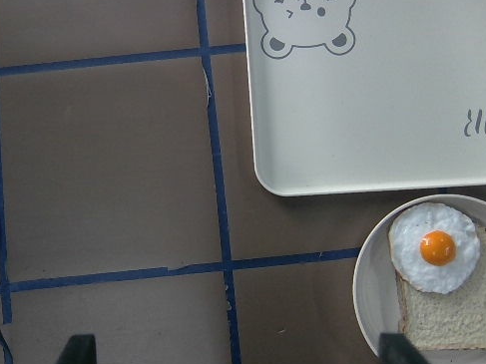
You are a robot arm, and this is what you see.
The breadth of the egg at (435, 243) is about 0.091 m.
The z-distance from the camera to the bread at (466, 318) is 0.470 m.
The distance between the lens and the egg at (435, 243) is 0.460 m.
